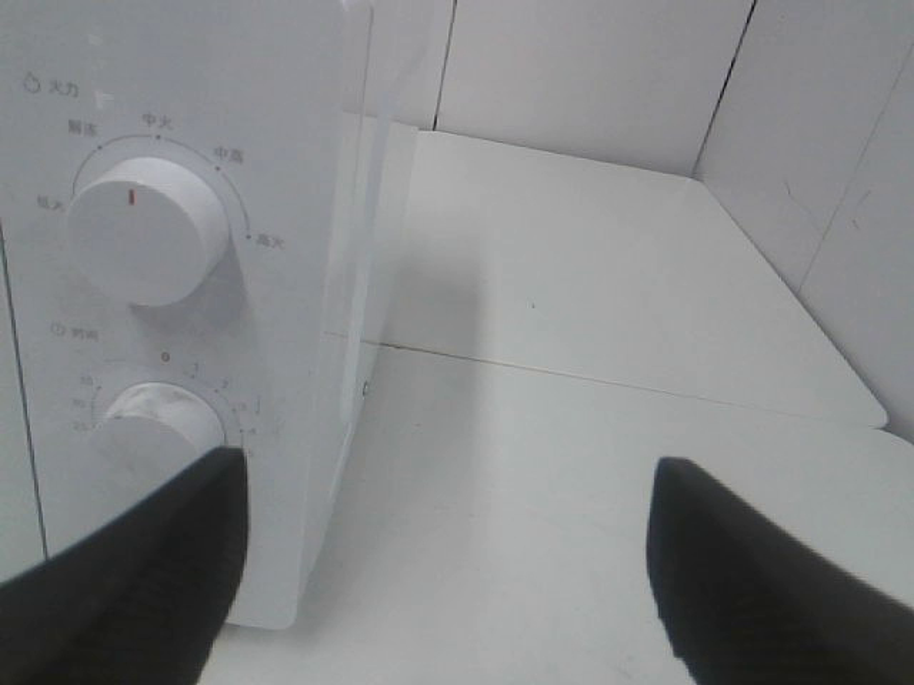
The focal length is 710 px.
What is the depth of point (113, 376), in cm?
22.1
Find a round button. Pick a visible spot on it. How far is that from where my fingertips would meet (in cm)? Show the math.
Where the fingertips would meet: pixel (458, 501), depth ≈ 12.0 cm
Round button: pixel (147, 224), depth ≈ 18.1 cm
Ahead = object depth − fingertip depth = 18.1 − 12.0 = 6.1 cm
Right of the fingertips ≈ -7.8 cm
Down from the fingertips ≈ -5.4 cm
Total distance = √(ahead² + right² + down²) = √(6.1² + (-7.8)² + (-5.4)²) = 11.3 cm
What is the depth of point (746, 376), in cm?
52.1
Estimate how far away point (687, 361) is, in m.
0.525
